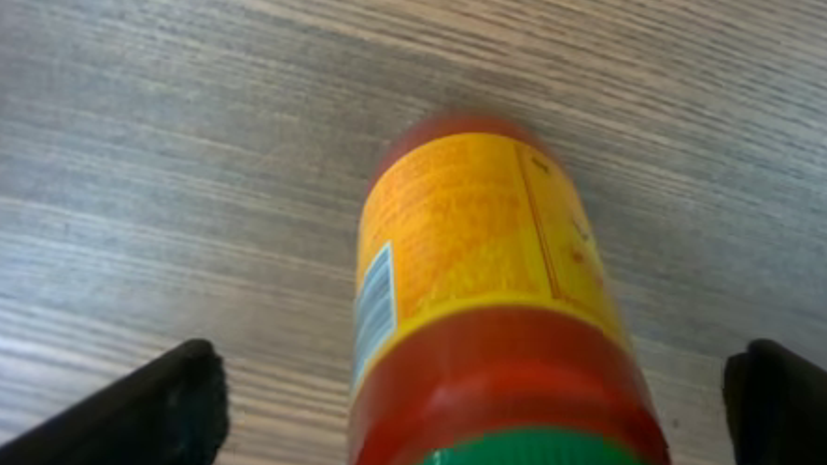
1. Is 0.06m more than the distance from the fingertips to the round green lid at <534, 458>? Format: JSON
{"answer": true}
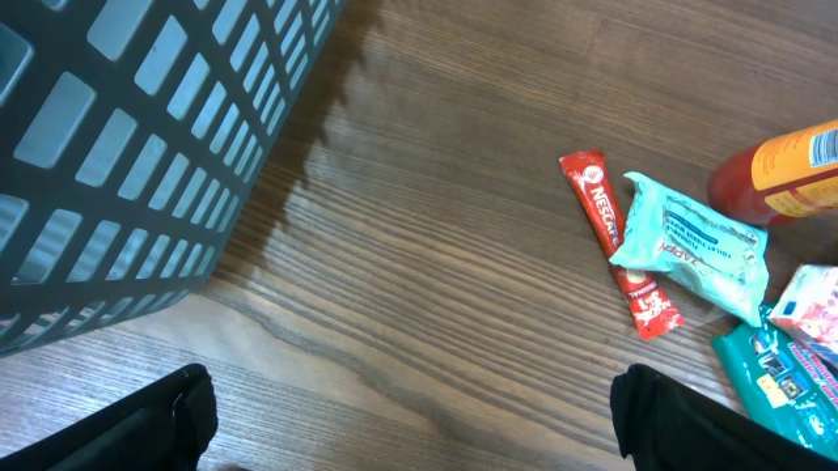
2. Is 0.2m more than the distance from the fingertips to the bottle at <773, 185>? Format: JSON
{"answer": false}
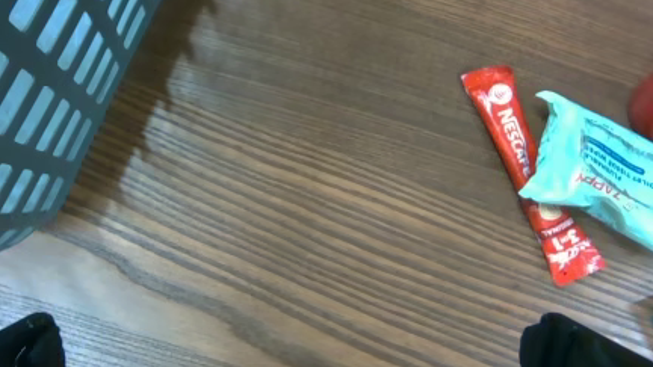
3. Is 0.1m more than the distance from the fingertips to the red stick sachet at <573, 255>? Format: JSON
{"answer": false}
